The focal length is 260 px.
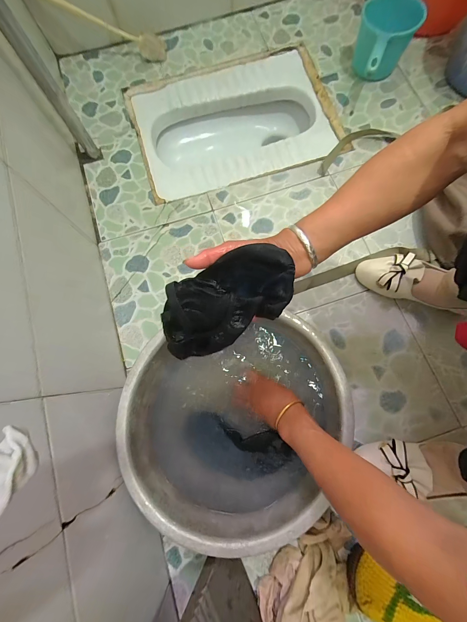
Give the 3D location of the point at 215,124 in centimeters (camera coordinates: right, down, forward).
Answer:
(-5.4, -55.6, 78.5)

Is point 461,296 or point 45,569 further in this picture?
point 461,296

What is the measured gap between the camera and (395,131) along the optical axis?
659mm

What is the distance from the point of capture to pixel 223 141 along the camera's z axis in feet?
2.639

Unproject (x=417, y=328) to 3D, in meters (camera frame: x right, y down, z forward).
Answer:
(0.379, 0.037, 0.542)

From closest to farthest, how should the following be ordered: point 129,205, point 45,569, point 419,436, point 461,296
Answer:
point 45,569 < point 461,296 < point 419,436 < point 129,205

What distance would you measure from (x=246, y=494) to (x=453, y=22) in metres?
1.324

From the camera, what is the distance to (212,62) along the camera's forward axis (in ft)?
2.455

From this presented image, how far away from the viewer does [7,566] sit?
0.207 m

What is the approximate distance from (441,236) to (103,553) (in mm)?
742

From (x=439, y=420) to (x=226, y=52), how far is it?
3.527 feet

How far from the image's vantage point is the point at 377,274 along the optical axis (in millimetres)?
539

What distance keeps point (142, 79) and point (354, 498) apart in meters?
1.047

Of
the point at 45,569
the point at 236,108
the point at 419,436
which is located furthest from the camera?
the point at 236,108

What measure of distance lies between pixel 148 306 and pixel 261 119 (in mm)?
681

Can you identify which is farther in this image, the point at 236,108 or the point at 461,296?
the point at 236,108

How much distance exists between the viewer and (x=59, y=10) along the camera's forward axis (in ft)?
2.159

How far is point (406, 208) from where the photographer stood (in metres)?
0.281

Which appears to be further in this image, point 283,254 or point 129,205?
point 129,205

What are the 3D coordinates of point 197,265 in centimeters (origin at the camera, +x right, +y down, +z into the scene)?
(-4.3, -5.4, 31.3)

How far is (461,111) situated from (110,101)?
2.728 ft

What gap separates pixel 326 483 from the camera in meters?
0.299

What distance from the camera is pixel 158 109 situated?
72.0cm
